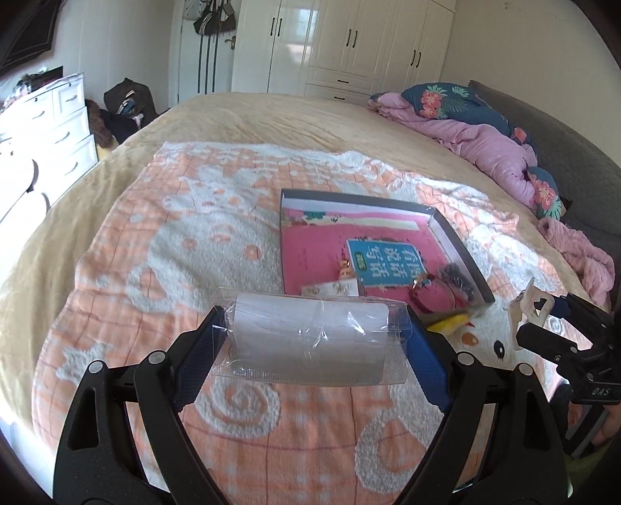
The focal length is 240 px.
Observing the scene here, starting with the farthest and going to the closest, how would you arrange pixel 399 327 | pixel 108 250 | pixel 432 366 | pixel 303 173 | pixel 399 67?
pixel 399 67 → pixel 303 173 → pixel 108 250 → pixel 399 327 → pixel 432 366

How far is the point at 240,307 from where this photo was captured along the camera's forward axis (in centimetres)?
9.7

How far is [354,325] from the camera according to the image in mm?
97

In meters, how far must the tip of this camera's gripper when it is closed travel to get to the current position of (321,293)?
0.127

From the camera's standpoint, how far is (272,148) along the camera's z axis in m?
0.568

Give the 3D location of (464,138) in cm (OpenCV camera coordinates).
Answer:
(84.7, -60.2, 101.6)

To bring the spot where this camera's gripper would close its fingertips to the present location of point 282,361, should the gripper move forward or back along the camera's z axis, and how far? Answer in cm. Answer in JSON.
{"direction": "back", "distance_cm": 3.8}

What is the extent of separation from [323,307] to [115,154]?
75.0 cm

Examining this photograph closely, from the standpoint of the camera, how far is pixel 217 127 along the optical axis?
0.680 metres

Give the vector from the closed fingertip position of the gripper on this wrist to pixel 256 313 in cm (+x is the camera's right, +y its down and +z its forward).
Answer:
(-2.2, -0.7, -3.5)

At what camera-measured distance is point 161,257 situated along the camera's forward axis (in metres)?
0.269

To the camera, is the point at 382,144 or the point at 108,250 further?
the point at 382,144

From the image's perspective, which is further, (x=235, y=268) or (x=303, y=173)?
(x=303, y=173)

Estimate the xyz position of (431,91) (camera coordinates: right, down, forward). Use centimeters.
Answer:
(69.7, -90.1, 103.2)

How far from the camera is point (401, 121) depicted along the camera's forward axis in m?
1.337

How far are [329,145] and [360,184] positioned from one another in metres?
0.248

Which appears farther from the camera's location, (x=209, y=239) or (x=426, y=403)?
(x=209, y=239)

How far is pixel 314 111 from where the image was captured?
1.077m

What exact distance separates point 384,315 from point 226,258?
0.238 metres

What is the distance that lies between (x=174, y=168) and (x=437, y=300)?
0.541 meters

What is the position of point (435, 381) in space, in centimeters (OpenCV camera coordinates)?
(4.5, 4.8, 6.7)

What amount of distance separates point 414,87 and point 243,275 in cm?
147.4

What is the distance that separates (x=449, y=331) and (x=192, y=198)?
42.8 centimetres

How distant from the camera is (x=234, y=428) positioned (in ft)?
0.499

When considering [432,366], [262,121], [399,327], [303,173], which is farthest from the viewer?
[262,121]

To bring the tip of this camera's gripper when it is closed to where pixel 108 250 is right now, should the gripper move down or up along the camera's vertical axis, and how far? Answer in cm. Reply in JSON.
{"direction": "up", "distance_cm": 3.1}

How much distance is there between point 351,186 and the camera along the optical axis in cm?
49.3
